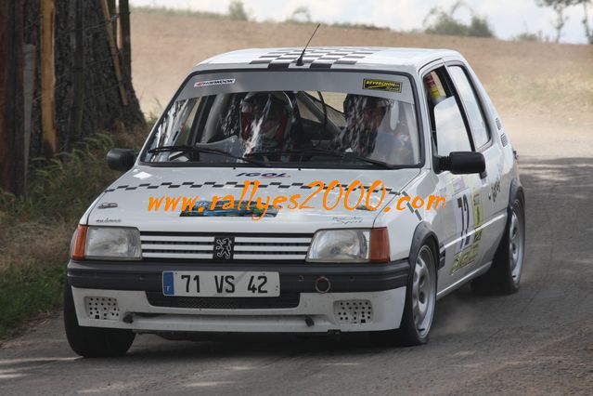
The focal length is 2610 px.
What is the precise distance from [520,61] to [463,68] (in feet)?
137

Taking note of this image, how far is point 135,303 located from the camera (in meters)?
13.6

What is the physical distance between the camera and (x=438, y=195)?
15.1 metres

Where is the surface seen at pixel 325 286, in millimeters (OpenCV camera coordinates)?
(145, 448, 13195)

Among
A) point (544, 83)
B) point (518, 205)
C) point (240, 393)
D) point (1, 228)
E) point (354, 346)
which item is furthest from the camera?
point (544, 83)

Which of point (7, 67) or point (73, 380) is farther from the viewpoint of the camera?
point (7, 67)

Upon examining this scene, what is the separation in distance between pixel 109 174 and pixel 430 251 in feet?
38.4

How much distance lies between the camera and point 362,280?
1323cm

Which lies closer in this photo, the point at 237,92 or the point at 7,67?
the point at 237,92

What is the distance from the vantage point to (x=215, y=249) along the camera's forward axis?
13352 mm

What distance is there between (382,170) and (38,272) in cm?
572

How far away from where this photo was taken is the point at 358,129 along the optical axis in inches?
605

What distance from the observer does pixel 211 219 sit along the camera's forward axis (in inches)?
531

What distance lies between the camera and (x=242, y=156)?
1545 centimetres

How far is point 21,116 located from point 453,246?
9.39 m

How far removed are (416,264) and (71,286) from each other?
1.85 metres

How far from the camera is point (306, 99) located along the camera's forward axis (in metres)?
16.0

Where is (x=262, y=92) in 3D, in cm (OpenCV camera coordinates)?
(-21, -65, 1611)

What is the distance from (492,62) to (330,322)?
47.1 m

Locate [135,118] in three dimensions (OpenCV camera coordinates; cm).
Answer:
(-190, -94, 3097)

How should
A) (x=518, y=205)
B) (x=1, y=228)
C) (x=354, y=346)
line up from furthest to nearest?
(x=1, y=228), (x=518, y=205), (x=354, y=346)

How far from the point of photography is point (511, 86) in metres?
48.6

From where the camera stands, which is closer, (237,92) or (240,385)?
(240,385)
